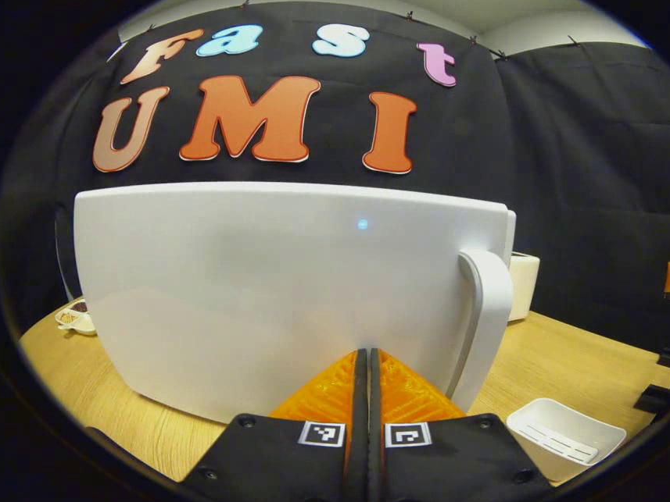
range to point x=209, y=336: 14.4 cm
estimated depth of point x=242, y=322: 14.0 cm
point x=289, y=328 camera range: 14.1 cm
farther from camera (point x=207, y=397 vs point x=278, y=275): point x=207, y=397
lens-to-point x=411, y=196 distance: 13.0 cm
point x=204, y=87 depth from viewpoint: 52.6 cm
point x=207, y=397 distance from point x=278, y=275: 14.8 cm
